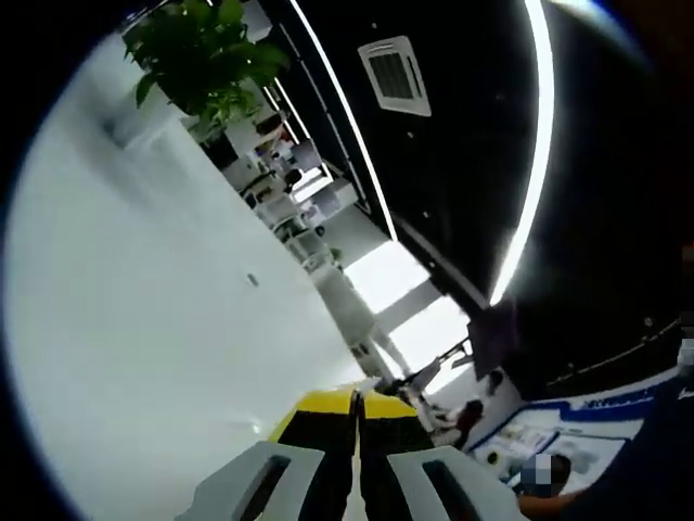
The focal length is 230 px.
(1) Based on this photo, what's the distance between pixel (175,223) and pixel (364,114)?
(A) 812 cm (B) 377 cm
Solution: (B)
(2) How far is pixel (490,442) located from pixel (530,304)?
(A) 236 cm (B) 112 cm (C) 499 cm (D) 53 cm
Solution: (A)
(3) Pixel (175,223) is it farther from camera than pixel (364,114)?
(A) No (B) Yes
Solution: (A)
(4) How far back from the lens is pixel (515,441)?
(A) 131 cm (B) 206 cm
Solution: (B)
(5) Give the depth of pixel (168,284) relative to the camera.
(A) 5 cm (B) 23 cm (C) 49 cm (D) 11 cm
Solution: (B)
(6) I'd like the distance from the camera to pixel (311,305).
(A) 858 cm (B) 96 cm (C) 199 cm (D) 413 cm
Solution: (B)
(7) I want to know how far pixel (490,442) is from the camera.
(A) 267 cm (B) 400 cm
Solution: (A)
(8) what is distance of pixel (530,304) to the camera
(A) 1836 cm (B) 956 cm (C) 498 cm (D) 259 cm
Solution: (D)
